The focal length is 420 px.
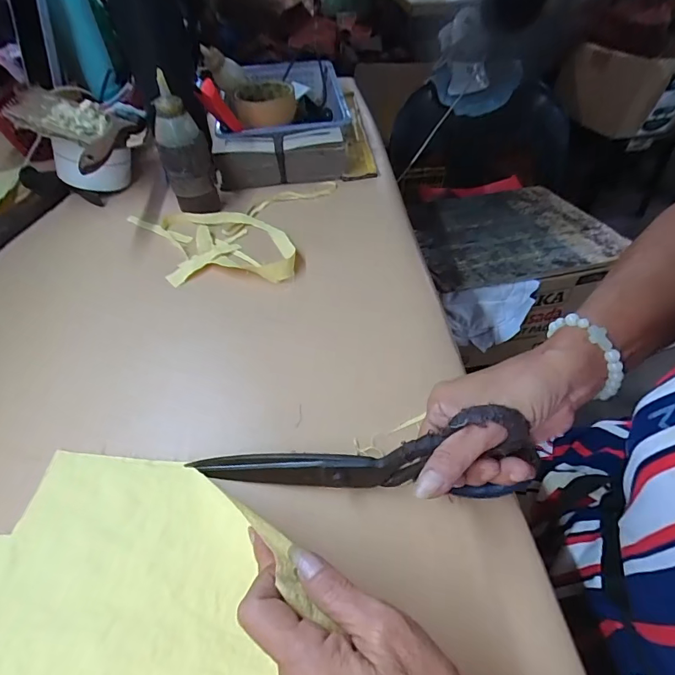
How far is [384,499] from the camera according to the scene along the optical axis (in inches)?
11.06

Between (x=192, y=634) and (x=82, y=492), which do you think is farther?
(x=82, y=492)

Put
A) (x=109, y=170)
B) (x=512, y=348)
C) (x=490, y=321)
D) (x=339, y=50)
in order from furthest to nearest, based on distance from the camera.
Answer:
(x=339, y=50)
(x=512, y=348)
(x=490, y=321)
(x=109, y=170)

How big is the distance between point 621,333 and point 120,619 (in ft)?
1.129

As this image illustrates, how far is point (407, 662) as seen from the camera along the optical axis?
6.76 inches

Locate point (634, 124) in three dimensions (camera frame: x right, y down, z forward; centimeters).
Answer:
(101.9, -73.0, 145.0)

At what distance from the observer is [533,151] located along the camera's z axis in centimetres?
110.0

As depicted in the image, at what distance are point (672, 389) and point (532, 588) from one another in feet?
0.470

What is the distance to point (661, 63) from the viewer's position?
1350 millimetres

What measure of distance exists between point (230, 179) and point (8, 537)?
42.8cm

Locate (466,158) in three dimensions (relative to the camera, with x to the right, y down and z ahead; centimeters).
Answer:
(32.5, -45.3, 106.8)

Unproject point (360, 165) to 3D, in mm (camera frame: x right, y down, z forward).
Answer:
(32, -237, 583)

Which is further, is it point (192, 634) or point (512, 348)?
point (512, 348)

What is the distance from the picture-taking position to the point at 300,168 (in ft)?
1.759

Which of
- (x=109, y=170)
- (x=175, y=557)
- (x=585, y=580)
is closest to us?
(x=175, y=557)

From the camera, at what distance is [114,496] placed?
29.7 centimetres

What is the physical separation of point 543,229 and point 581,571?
0.600 meters

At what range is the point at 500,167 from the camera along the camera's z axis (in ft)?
3.813

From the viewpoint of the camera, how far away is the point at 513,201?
2.743 ft

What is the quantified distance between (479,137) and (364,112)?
1.335 ft

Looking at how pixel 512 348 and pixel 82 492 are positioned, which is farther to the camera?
pixel 512 348

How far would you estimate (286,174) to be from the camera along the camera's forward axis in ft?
1.778

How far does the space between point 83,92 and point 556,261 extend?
731 mm
